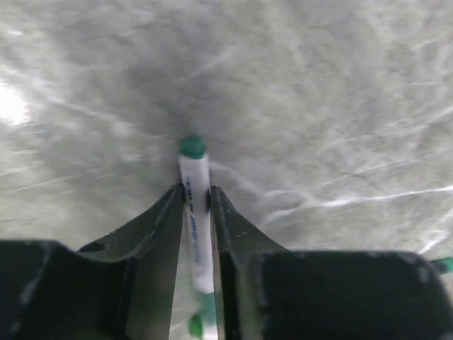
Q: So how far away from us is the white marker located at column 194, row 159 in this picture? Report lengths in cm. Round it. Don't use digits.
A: fourteen centimetres
